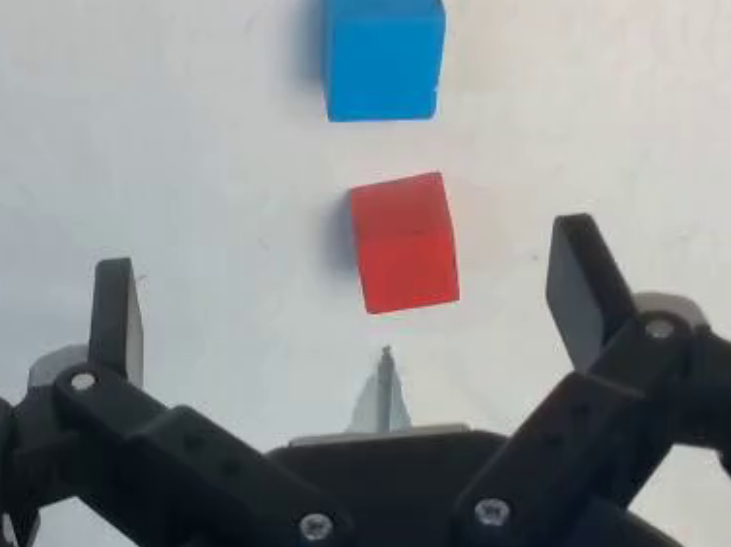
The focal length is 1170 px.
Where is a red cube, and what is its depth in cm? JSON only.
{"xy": [404, 231], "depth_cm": 59.2}
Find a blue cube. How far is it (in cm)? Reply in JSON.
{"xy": [382, 12], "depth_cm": 51.1}
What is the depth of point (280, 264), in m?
0.664
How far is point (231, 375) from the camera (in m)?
0.727
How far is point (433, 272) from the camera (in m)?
0.601
